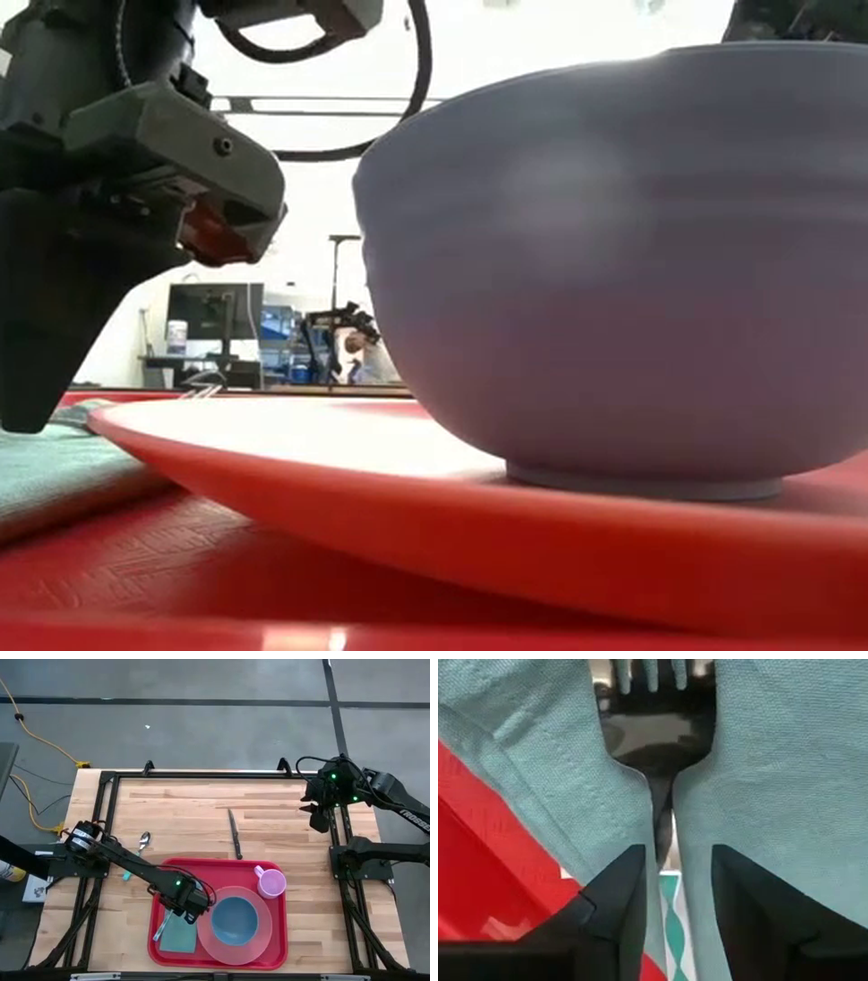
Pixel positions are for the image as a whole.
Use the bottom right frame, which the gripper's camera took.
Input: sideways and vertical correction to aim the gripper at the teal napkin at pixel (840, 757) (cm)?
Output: Right by 4.0 centimeters, up by 3.0 centimeters.
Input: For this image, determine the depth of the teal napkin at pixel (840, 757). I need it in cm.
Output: About 10.2 centimeters.
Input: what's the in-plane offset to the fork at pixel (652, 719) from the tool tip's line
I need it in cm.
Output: Left by 0.9 centimeters, up by 4.0 centimeters.
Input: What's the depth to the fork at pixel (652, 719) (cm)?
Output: About 9.3 centimeters.
